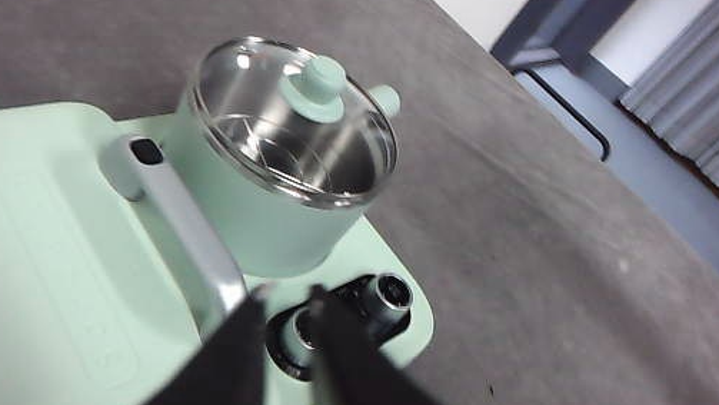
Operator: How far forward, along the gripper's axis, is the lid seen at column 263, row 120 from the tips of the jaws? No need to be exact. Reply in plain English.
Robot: I'd say 14in.
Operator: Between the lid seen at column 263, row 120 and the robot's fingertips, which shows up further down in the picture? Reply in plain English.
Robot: The robot's fingertips are further down in the picture.
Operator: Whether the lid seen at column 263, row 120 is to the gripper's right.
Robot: no
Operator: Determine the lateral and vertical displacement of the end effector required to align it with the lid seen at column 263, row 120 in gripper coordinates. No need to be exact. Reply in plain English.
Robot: The gripper should go 1in to the left and 3in down.
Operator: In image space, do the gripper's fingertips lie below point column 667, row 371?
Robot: No.
